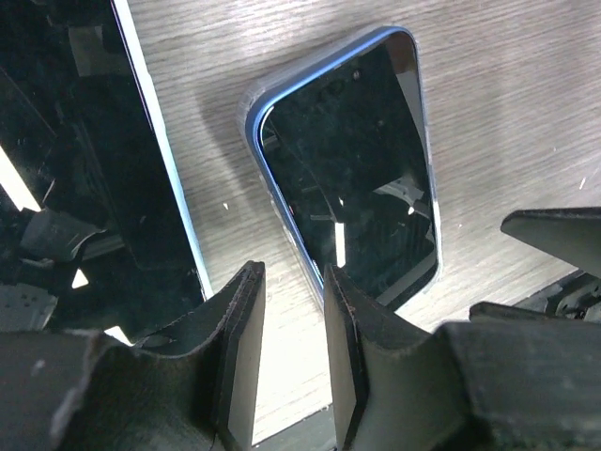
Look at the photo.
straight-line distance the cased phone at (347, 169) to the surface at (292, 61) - 4.5 centimeters
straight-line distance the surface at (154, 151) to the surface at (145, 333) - 7.7 centimeters
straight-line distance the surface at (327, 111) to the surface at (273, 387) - 16.6 centimeters
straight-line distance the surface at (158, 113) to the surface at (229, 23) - 3.8 centimeters
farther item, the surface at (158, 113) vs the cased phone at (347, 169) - the cased phone at (347, 169)
